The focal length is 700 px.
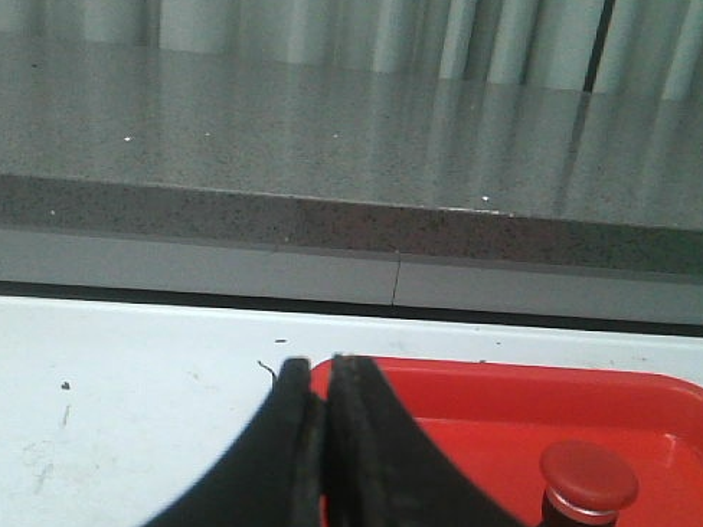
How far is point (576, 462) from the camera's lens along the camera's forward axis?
295 millimetres

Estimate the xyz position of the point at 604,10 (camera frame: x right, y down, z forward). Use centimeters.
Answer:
(40.1, -40.2, 113.3)

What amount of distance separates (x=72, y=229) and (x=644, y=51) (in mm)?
992

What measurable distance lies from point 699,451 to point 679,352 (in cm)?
14.7

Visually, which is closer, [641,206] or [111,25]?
[641,206]

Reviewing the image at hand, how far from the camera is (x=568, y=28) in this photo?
1115 mm

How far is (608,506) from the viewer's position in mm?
278

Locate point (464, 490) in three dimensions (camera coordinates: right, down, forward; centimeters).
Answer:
(1.2, 2.5, 7.9)

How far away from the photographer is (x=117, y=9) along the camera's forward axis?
3.424 ft

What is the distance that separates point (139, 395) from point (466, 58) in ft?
2.871

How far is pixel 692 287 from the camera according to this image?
22.94 inches

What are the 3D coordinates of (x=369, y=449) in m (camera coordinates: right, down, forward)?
(0.002, 0.023, 0.087)

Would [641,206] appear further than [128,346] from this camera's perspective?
Yes

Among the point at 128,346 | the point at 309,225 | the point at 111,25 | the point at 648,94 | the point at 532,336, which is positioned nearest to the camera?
the point at 128,346

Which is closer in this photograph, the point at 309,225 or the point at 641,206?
the point at 309,225

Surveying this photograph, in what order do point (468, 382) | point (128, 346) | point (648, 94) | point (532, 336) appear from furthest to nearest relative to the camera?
1. point (648, 94)
2. point (532, 336)
3. point (128, 346)
4. point (468, 382)

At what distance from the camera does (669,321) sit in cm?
59.9

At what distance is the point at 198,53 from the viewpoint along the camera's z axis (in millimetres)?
1086

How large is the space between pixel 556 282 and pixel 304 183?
21.7cm

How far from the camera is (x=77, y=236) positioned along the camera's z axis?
518 mm

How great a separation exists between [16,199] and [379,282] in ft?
0.900

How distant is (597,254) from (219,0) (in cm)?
75.4

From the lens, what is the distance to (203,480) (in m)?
0.080
